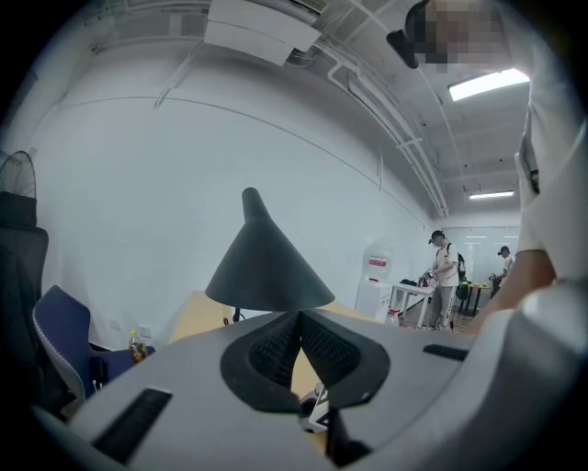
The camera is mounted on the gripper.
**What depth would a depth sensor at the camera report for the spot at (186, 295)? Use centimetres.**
73.1

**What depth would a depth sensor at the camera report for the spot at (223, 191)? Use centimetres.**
85.8

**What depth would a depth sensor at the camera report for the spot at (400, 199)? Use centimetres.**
208.7

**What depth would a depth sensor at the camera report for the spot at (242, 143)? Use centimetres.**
90.1

